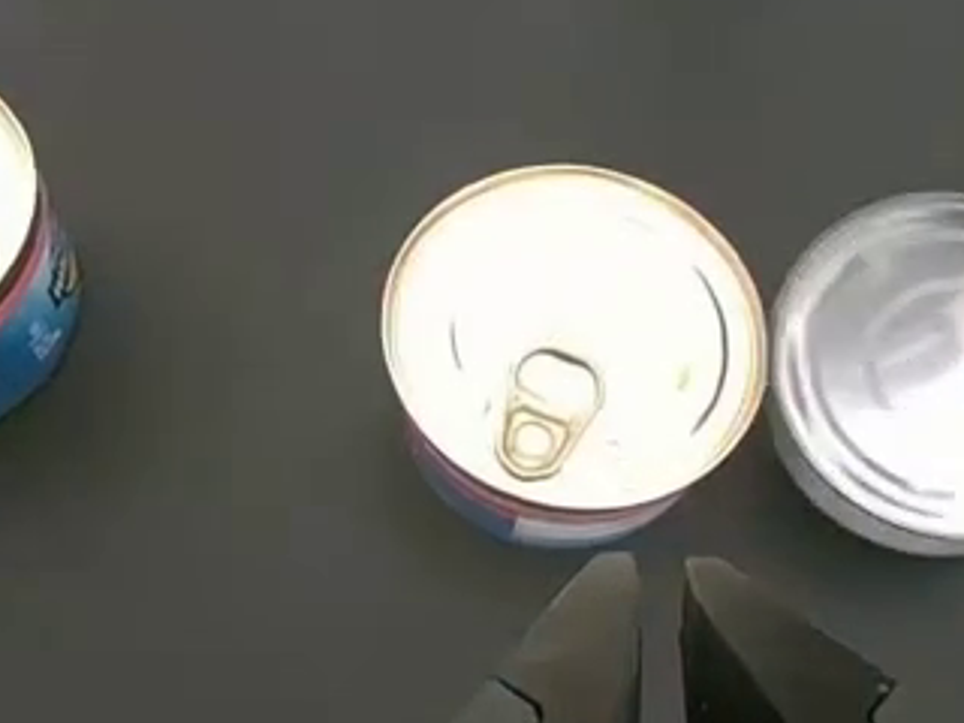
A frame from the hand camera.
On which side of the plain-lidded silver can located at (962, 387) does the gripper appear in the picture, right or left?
left

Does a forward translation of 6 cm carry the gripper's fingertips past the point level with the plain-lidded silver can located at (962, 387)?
no

